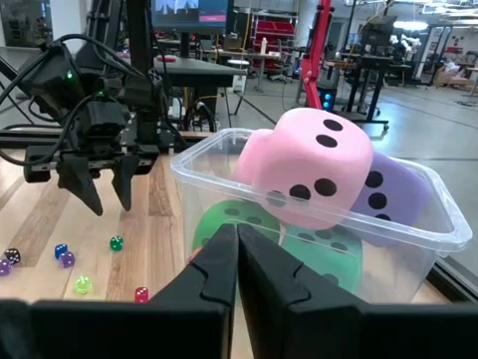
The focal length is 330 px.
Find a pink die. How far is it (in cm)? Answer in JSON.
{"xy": [306, 160], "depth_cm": 24.7}
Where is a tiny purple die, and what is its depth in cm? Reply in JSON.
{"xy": [67, 258], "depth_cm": 38.6}
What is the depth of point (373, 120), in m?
4.32
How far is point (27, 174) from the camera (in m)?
0.41
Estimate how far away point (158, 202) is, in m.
0.55
